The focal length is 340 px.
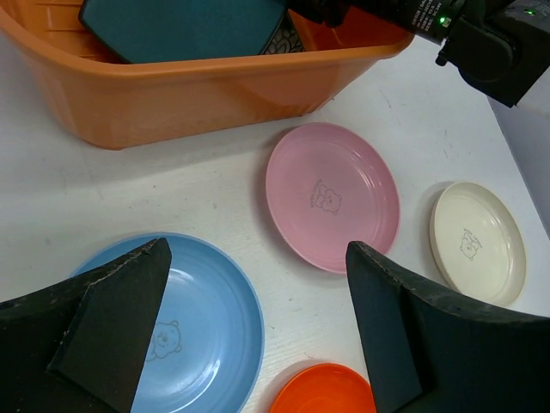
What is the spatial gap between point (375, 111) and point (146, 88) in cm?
40.2

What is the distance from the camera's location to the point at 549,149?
64.6 cm

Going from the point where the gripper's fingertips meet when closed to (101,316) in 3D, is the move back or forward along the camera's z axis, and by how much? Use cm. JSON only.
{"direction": "back", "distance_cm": 5.8}

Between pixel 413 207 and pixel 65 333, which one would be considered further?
pixel 413 207

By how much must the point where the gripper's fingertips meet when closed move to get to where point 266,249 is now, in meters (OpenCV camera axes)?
(0.003, 0.030, 0.249)

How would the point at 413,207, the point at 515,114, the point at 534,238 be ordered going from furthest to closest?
the point at 515,114 > the point at 534,238 > the point at 413,207

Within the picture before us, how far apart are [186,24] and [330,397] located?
42.8cm

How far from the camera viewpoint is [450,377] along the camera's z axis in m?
0.065

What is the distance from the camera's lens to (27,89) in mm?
343

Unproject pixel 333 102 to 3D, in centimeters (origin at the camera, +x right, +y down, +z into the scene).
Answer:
(9.6, -16.0, 50.4)

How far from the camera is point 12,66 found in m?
0.344

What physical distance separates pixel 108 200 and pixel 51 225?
0.185 ft

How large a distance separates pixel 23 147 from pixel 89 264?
0.454 feet

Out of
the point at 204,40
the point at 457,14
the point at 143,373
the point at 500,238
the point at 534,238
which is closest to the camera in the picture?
the point at 457,14

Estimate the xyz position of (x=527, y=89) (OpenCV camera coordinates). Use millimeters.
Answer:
(204, -95, 263)

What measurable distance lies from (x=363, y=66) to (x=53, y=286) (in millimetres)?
345

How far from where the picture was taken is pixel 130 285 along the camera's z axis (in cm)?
10.9

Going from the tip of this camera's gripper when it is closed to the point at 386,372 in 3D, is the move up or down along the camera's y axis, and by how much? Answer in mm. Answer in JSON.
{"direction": "down", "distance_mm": 31}

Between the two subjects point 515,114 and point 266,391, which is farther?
point 515,114

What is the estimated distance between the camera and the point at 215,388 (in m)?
0.330

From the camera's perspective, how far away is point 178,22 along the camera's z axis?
33.9 centimetres

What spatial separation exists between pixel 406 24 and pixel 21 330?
1.154 feet

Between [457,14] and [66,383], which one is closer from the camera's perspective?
[66,383]

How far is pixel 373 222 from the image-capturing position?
463mm

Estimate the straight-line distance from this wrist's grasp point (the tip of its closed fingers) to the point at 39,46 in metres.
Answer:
0.177

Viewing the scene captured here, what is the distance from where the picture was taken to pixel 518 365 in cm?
5.1

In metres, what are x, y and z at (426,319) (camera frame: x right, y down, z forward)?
(0.034, 0.024, 0.073)
